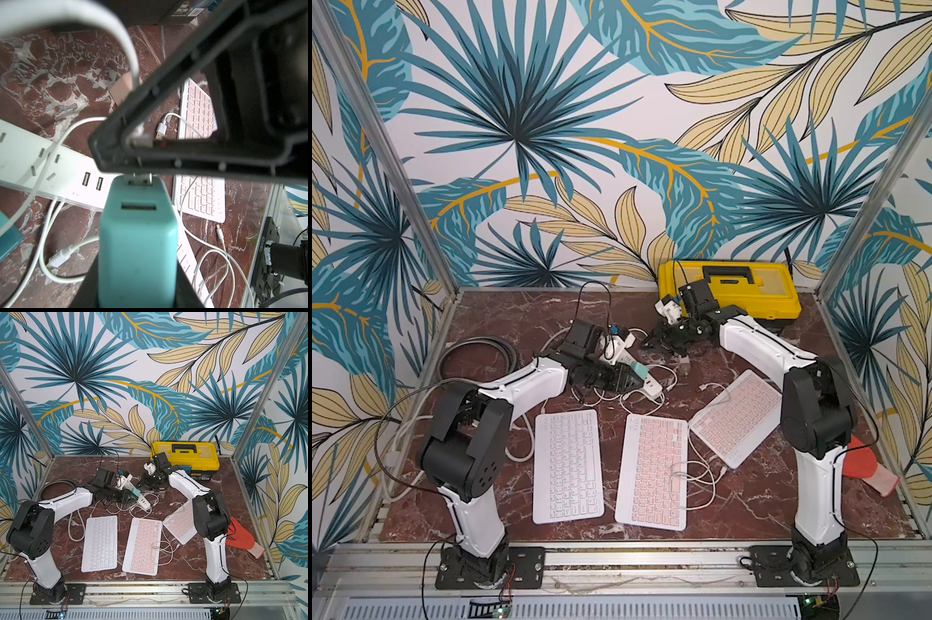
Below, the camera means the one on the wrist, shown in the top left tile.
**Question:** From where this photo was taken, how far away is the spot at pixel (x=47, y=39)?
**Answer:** 0.178 m

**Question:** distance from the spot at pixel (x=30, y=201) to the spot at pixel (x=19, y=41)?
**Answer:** 0.150 m

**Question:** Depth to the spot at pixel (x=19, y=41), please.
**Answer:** 0.158 m

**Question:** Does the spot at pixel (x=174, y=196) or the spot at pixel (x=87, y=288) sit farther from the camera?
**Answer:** the spot at pixel (x=174, y=196)

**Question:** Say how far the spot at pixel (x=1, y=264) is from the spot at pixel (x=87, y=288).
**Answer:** 0.120 m

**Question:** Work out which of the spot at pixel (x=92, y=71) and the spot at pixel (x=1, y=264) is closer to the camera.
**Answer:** the spot at pixel (x=1, y=264)

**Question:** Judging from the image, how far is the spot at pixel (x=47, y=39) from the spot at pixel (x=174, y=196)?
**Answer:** 0.251 m

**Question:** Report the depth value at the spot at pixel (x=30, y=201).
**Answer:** 0.123 m

